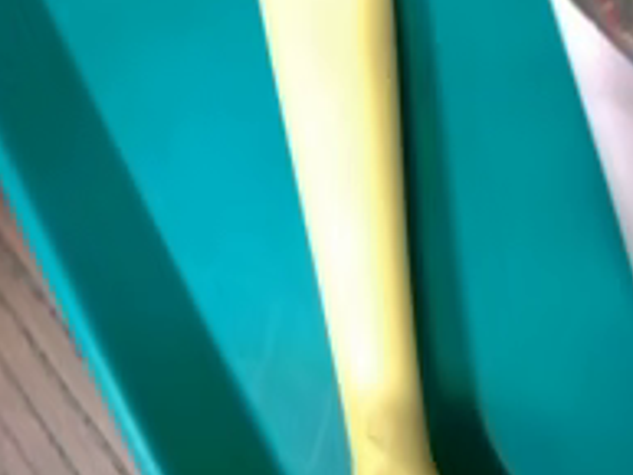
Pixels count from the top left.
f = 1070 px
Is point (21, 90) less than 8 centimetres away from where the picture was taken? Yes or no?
No.
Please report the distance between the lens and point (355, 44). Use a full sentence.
In camera coordinates, point (355, 44) has a depth of 16.0 centimetres.
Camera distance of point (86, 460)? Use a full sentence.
The estimated depth of point (86, 460) from the camera is 19.8 centimetres.
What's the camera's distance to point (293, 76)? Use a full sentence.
From the viewpoint of this photo, point (293, 76) is 16.3 centimetres away.
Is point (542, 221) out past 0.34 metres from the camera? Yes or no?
No.
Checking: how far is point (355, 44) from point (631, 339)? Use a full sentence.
From point (355, 44) to point (631, 339) it is 6.1 centimetres.
